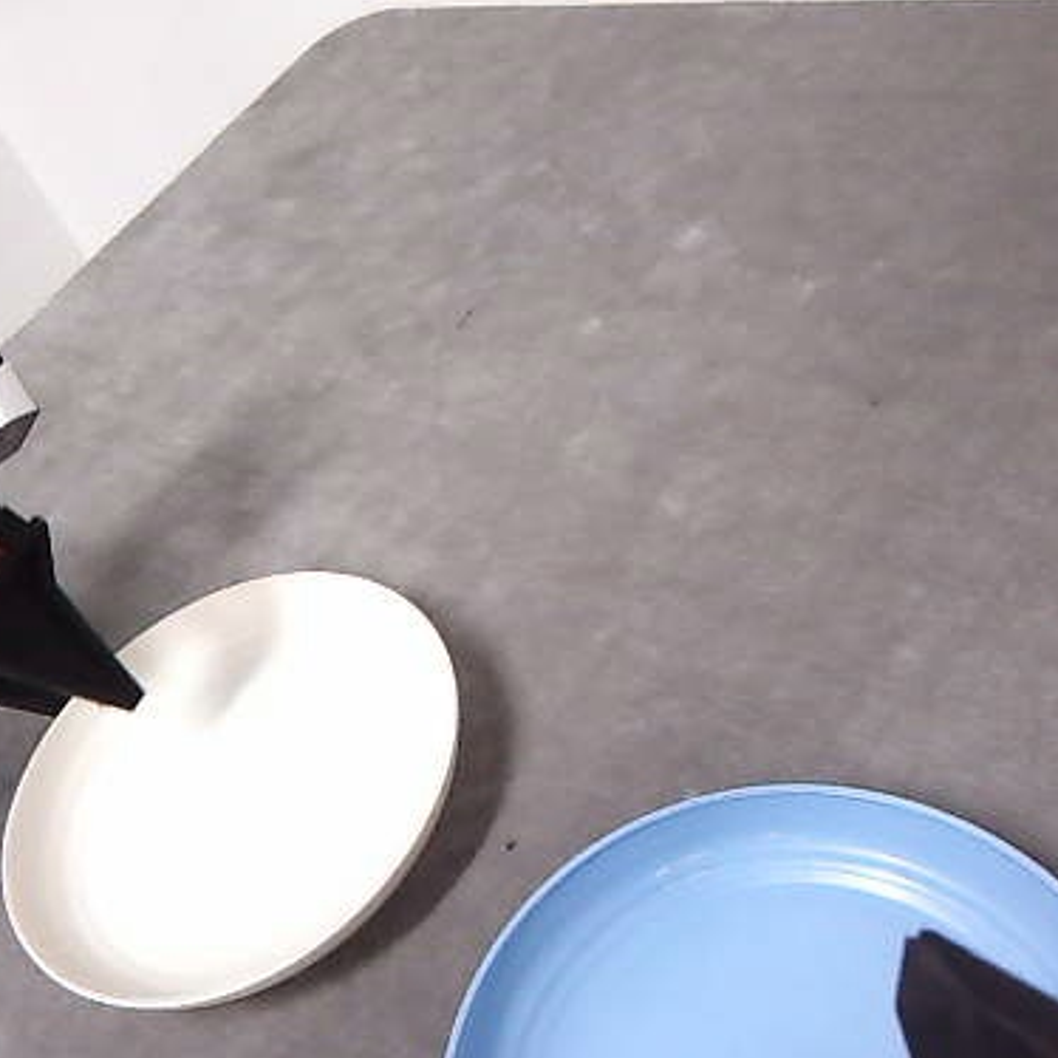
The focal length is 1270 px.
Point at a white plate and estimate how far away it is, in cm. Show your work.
Pixel: (202, 835)
Edges: (50, 975), (416, 609)
Span in the image = √((416 - 50)² + (975 - 609)²) = 518 px
Real span ≈ 19.5 cm
Distance = focal length · real span / span in the image = 1270 · 19.5 / 518 = 47.8 cm
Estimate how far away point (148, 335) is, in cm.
78.2
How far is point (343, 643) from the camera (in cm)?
53.5
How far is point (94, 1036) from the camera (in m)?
0.480
